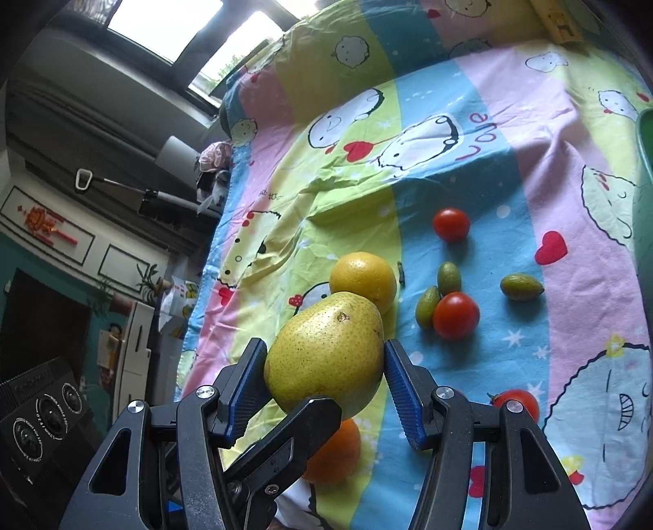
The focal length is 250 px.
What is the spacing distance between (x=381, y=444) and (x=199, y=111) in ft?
4.968

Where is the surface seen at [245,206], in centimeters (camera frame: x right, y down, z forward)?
(-15.3, -14.2, 45.7)

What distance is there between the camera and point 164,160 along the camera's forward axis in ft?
2.892

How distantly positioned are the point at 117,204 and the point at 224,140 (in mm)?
1017

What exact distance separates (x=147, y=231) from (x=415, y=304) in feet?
6.815

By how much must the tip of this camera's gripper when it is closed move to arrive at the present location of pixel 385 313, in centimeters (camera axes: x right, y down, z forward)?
(4.9, -0.8, 7.4)

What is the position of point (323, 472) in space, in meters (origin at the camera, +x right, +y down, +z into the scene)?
(0.000, 0.125, 0.127)

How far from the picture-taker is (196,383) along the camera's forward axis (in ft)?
1.084

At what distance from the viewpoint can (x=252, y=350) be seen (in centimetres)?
10.1

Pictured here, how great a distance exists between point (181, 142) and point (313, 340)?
1.236 meters

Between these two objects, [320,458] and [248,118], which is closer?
[320,458]

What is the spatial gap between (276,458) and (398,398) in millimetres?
50

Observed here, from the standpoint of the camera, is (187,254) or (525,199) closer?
(525,199)

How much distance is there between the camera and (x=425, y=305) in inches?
6.51

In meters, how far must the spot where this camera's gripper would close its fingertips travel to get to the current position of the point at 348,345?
0.037

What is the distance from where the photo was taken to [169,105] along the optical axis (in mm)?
870

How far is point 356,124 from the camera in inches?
12.64

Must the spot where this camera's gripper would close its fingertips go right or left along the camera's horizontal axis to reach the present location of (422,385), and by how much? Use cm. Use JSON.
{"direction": "right", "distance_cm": 3.3}

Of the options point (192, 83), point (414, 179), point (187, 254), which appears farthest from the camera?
point (187, 254)

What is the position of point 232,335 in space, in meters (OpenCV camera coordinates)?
(-0.129, 0.078, 0.329)

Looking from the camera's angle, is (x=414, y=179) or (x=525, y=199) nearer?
(x=525, y=199)

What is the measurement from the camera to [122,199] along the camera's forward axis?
1.255 m

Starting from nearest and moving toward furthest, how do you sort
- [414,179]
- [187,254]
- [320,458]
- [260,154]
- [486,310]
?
[320,458] → [486,310] → [414,179] → [260,154] → [187,254]

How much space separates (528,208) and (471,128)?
0.394 ft

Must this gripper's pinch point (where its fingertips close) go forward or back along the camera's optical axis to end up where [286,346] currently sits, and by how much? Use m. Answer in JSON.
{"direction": "back", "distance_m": 0.032}

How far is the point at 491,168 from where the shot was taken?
0.156 meters

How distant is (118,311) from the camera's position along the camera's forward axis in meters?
1.594
